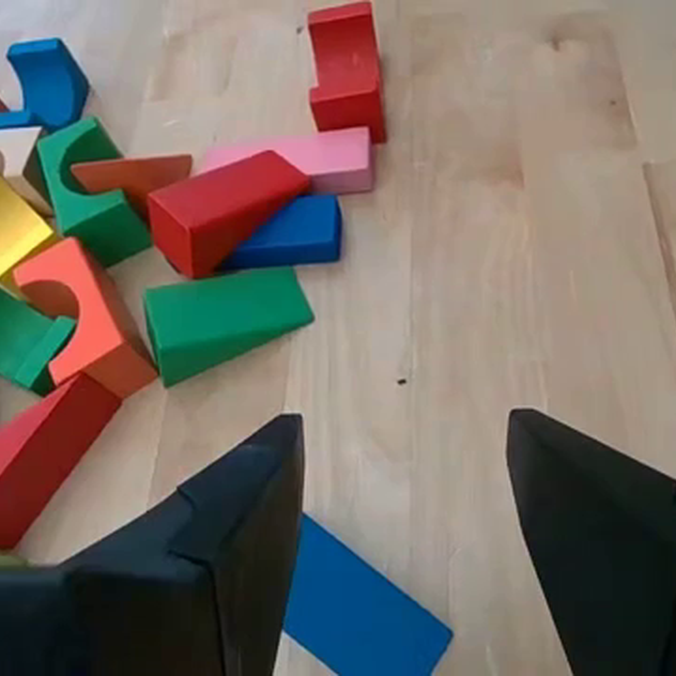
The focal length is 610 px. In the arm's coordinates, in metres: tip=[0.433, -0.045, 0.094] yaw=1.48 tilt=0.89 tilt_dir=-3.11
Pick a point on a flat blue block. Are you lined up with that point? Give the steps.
Flat blue block: at (357, 605)
Spot straight below the gripper: (424, 559)
Error right in the image ≈ -0.020 m
Error up in the image ≈ -0.015 m
Image right, in the arm's axes = (cos(yaw), sin(yaw)) = (cos(1.48), sin(1.48)) = (0.091, 0.996)
Image up, in the arm's axes = (-sin(yaw), cos(yaw)) = (-0.996, 0.091)
Move = error right × image right + error up × image up = -0.020 × (0.091, 0.996) + (-0.015) × (-0.996, 0.091) = (0.013, -0.021) m
Target = tip + move = (0.433, -0.045) + (0.013, -0.021) = (0.446, -0.066) m
Distance to move = √(0.013² + (-0.021)²) = 0.025 m
Lined up (within 0.02 m)? 0.025 ≥ 0.02, so no
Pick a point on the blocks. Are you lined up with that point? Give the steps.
Blocks: at (62, 250)
Spot straight below the gripper: (424, 559)
Error right in the image ≈ -0.133 m
Error up in the image ≈ 0.113 m
Image right, in the arm's axes = (cos(yaw), sin(yaw)) = (cos(1.48), sin(1.48)) = (0.091, 0.996)
Image up, in the arm's axes = (-sin(yaw), cos(yaw)) = (-0.996, 0.091)
Move = error right × image right + error up × image up = -0.133 × (0.091, 0.996) + 0.113 × (-0.996, 0.091) = (-0.125, -0.122) m
Target = tip + move = (0.433, -0.045) + (-0.125, -0.122) = (0.308, -0.167) m
Distance to move = √((-0.125)² + (-0.122)²) = 0.175 m
Lined up (within 0.02 m)? 0.175 ≥ 0.02, so no
